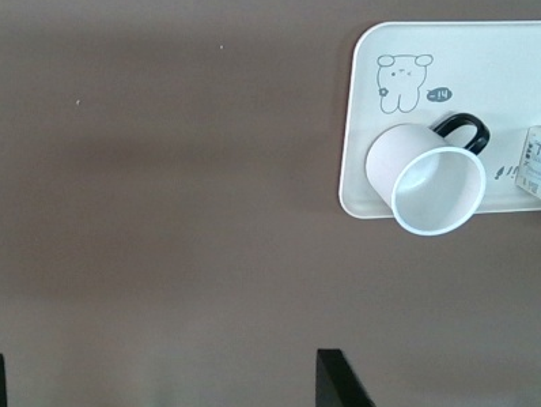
**If the cup were slid straight up to the top edge of the photo, would it still be in the left half?
(A) yes
(B) no**
(B) no

**Suppose the tray at pixel (521, 75) and a cup placed at the exact middle of the image trade positions. Which way does the tray at pixel (521, 75) travel, right or left?
(A) right
(B) left**
(B) left

**Which side should I shove the cup from, left or right, so it slides out of the frame across the closer side edge?
(A) right
(B) left**
(B) left

